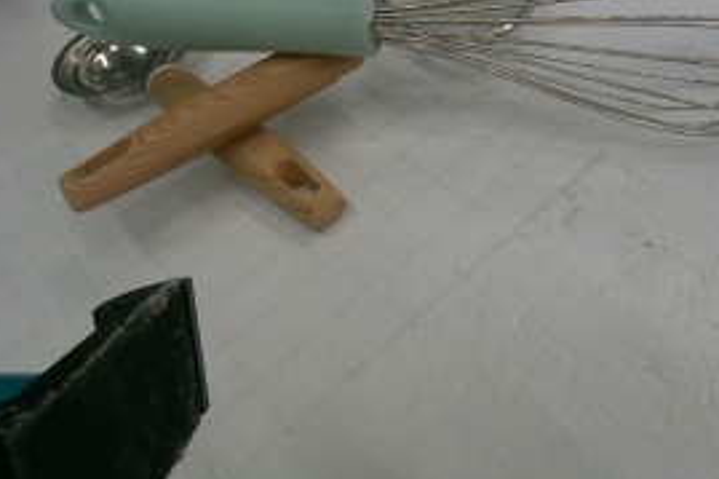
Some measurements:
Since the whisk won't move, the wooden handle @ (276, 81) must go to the right in the image to meet it.
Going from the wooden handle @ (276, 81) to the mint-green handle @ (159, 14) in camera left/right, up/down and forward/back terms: 1.6 inches to the left, 0.9 inches up and 0.2 inches back.
